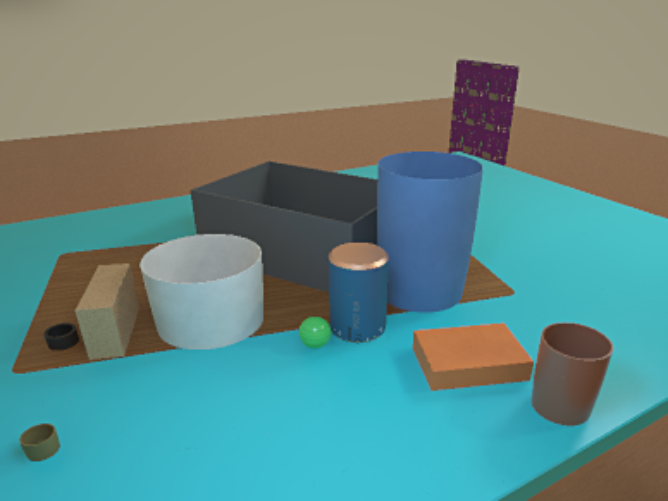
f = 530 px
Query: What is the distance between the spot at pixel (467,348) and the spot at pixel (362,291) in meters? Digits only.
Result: 0.14
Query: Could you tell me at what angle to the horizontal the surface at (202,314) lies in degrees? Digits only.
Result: 87
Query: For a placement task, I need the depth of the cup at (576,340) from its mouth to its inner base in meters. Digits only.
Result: 0.08
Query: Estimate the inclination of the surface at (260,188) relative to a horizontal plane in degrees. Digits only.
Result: 90
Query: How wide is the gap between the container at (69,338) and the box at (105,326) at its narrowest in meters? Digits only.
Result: 0.02
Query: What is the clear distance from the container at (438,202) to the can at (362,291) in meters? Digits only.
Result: 0.04
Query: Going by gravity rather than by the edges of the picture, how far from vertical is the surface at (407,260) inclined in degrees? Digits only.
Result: 3
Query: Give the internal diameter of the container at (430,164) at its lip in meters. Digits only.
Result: 0.14
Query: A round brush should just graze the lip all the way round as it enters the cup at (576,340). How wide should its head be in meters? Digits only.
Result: 0.06
